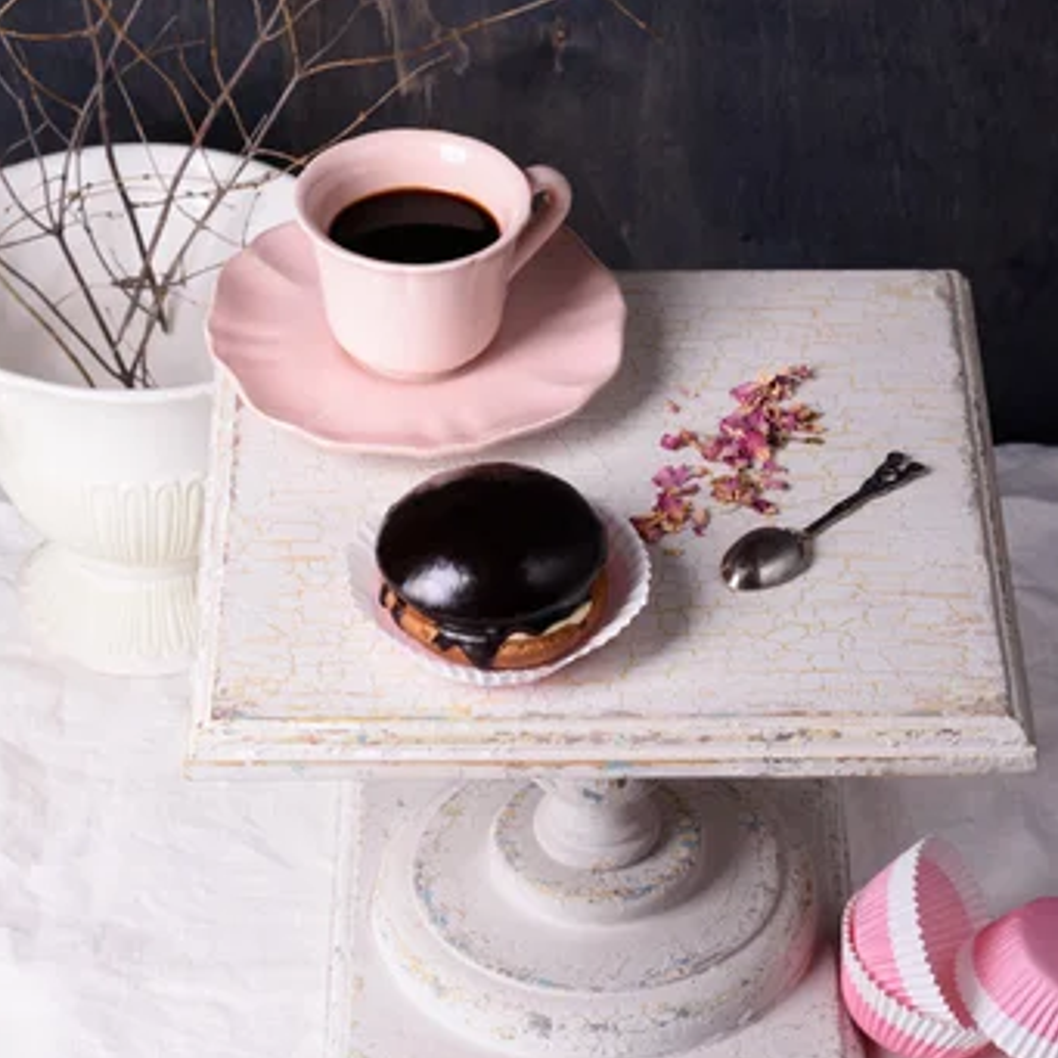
Tip to tip, the white cupcake liner at [466, 674] measures about 0.1 meters.
Side to side, the width of the pink coffee cup at [435, 290] is about 0.1 meters.
The distance of the chocolate glazed dessert at [494, 566] from the pink coffee cup at [435, 290] is about 0.1 meters.
